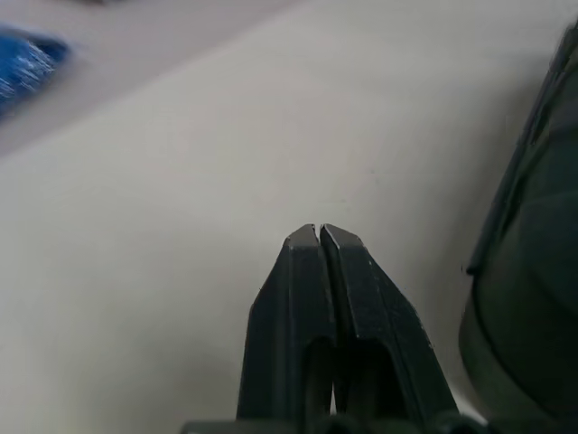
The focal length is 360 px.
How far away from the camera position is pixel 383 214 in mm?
151

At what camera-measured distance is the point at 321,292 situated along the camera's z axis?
6.6cm

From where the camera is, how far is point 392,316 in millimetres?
64

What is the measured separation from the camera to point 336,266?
0.07m

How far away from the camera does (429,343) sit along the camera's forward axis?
0.06 metres

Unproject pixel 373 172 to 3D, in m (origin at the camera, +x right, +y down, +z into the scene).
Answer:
(0.041, -0.022, 0.171)

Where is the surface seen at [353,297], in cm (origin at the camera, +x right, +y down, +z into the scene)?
(1.2, 1.4, 6.5)

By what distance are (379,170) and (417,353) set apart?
122 millimetres

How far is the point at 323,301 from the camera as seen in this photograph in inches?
2.53

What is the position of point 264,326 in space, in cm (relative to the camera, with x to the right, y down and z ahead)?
(-0.4, 1.9, 6.2)

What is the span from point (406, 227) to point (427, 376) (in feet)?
0.30

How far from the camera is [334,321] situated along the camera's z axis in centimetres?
6.2

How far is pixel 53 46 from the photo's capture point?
24.4 cm

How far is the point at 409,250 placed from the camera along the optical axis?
0.13 meters
